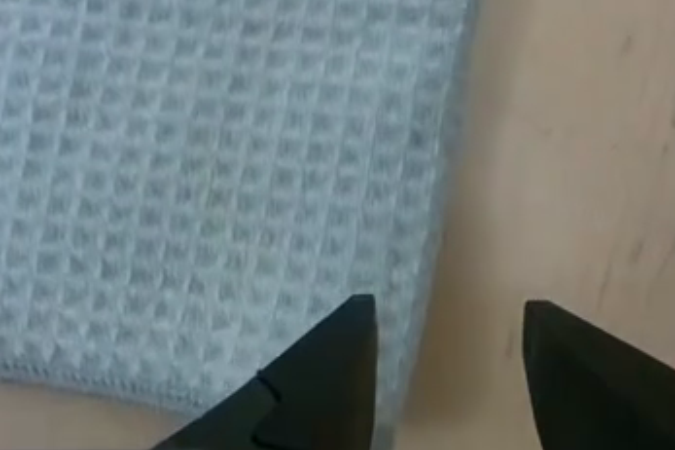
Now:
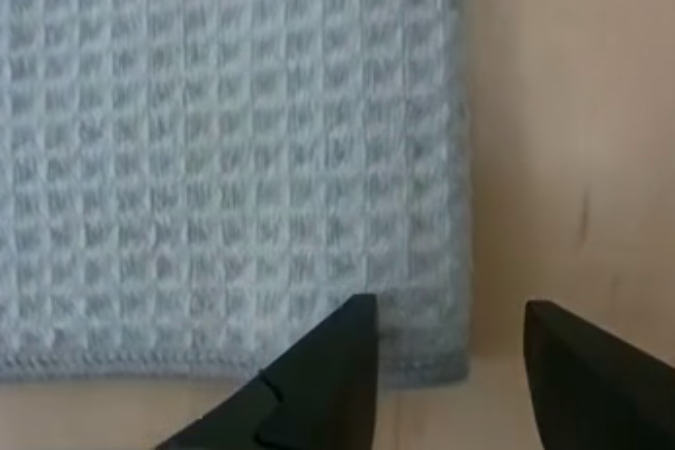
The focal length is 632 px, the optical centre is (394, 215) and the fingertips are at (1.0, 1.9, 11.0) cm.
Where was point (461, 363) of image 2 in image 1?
[397, 438]
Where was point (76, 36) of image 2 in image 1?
[129, 101]
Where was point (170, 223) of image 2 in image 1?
[176, 273]
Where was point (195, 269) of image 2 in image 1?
[188, 317]
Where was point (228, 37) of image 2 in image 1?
[260, 133]
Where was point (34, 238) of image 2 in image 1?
[54, 262]
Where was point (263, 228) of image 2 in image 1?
[255, 294]
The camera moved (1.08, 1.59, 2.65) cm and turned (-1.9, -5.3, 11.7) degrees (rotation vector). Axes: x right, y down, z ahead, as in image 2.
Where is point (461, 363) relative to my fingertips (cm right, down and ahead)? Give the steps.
In image 1: (397, 438)
Lens distortion: small
Without the rotation = (397, 438) rotated by (1.9, 5.3, -11.7) degrees = (498, 405)
Parallax in y = 405 - 363 = 42 px
Pixels from centre = 405 - 215 = 190 px
Depth = (focal length × move down - pixels from centre × move ahead) / parallax = (632 × 1.59 - 190 × 2.65) / 42 = (1004.88 - 503.5) / 42 = 501.38 / 42 = 11.9 cm
Right of the camera = (x - centre x) × depth / focal length = (461 - 394) × 11.9 / 632 = 1.3 cm
Down from the camera = (y - centre y) × depth / focal length = (363 - 215) × 11.9 / 632 = 2.8 cm
Offset = (right, down, depth) - fingertips = (1.3, 2.8, 11.9) - (1.0, 1.9, 11.0) = (0.3, 0.9, 0.9) cm
Between the fingers? maybe
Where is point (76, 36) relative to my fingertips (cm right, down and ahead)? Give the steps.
In image 1: (129, 101)
Lens distortion: small
Without the rotation = (129, 101) rotated by (1.9, 5.3, -11.7) degrees = (175, 132)
Parallax in x = 175 - 76 = 99 px
Pixels from centre = 175 - 394 = -219 px
Depth = (focal length × move right - pixels from centre × move ahead) / parallax = (632 × 1.08 - (-219) × 2.65) / 99 = (682.56 - (-580.35)) / 99 = 1262.91 / 99 = 12.8 cm
Right of the camera = (x - centre x) × depth / focal length = (76 - 394) × 12.8 / 632 = -6.4 cm
Down from the camera = (y - centre y) × depth / focal length = (36 - 215) × 12.8 / 632 = -3.6 cm
Offset = (right, down, depth) - fingertips = (-6.4, -3.6, 12.8) - (1.0, 1.9, 11.0) = (-7.4, -5.5, 1.8) cm
Between the fingers? no
